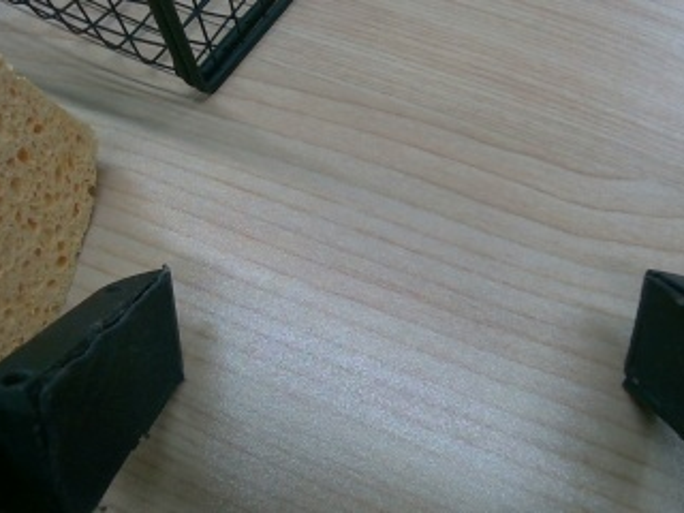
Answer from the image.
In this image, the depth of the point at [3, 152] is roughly 9cm.
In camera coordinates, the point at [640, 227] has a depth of 11cm.
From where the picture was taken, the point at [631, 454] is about 9cm away.
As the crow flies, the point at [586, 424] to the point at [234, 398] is 7cm.
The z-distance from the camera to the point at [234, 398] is 10cm.
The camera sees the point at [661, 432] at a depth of 9cm.
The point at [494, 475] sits 9cm from the camera.
